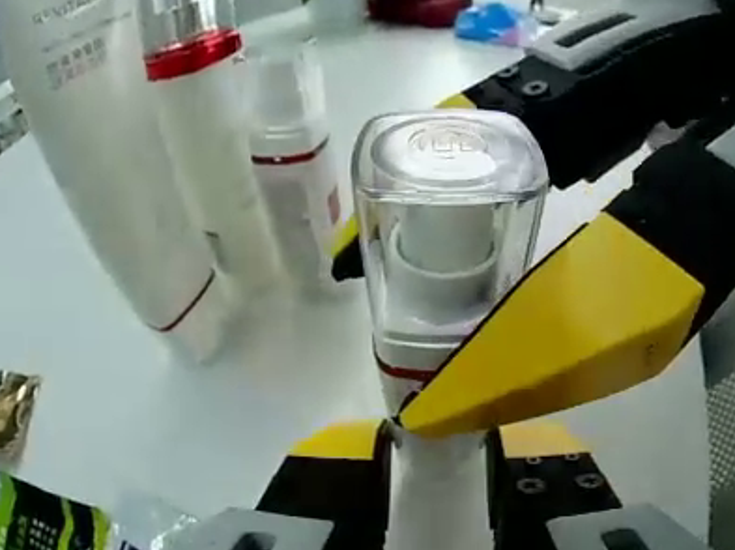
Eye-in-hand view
viewer distance to the white tube at (98, 109) - 3.7 inches.
larger camera distance the small pump bottle at (290, 165) or pixel (201, 283) - Pixel (201, 283).
pixel (199, 279) or the red-collared pump bottle at (191, 72) in front - The red-collared pump bottle at (191, 72).
pixel (176, 225) depth from viewpoint - 5.6 inches.
3D dist the red-collared pump bottle at (191, 72) to pixel (199, 279) - 3.3 inches.
closer one (pixel (333, 479), pixel (288, 247)) - Pixel (333, 479).
pixel (238, 176) range from camera - 6.5 inches.
